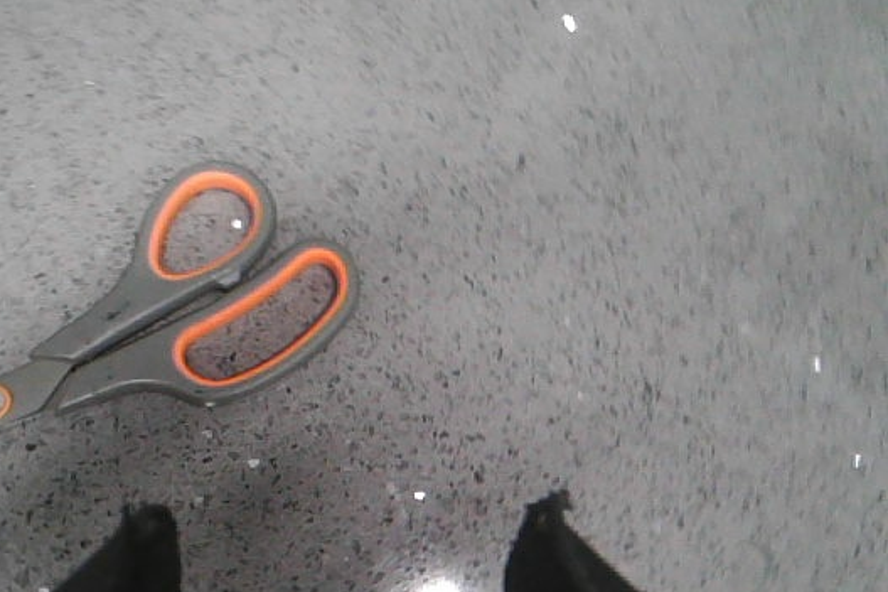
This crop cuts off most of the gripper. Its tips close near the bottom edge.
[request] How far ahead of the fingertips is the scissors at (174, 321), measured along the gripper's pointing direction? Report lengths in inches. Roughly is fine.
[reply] 6 inches
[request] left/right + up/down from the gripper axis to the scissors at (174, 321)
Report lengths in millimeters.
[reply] left: 57 millimeters / down: 23 millimeters
